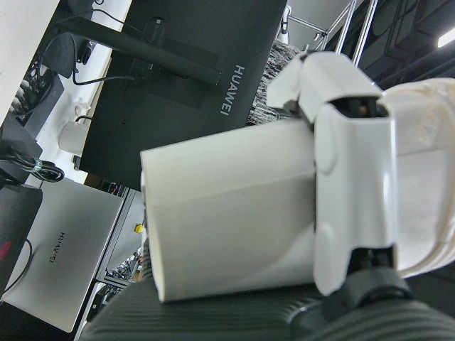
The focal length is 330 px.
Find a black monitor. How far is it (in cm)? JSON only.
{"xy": [163, 108], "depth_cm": 69.3}
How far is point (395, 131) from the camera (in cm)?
9.8
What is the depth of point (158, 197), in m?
0.093
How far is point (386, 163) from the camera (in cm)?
7.6
